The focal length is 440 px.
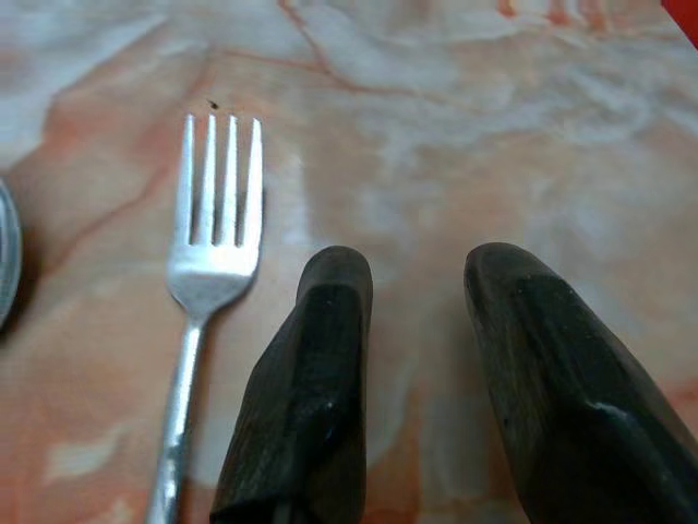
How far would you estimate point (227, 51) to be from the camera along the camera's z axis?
16.7 centimetres

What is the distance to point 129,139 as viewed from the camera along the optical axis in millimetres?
141

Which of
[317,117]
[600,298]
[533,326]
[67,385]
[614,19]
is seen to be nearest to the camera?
[533,326]

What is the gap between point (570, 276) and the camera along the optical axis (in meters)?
0.130

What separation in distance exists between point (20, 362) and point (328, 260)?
0.253 feet

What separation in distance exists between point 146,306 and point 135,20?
12.5cm

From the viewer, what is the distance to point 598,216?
0.142 m

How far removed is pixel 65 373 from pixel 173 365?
0.081 ft

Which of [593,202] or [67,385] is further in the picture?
[593,202]

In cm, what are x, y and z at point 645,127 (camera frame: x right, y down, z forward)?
(11.6, -5.0, 16.7)

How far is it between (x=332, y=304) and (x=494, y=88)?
133mm

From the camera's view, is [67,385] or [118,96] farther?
[118,96]

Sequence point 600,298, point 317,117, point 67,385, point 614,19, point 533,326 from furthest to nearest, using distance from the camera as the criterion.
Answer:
point 614,19
point 317,117
point 600,298
point 67,385
point 533,326

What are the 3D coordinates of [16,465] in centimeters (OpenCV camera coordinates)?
(-7.0, 4.5, 9.4)

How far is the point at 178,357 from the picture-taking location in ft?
0.348

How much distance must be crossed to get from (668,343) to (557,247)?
0.039 m

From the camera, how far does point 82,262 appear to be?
11.8cm

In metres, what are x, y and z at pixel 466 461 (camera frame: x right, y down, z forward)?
(0.028, 0.048, 0.101)

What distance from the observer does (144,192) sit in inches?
5.16

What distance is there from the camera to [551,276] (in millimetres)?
77

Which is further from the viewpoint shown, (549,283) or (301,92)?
(301,92)

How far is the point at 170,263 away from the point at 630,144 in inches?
6.52

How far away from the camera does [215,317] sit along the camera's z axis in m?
0.113
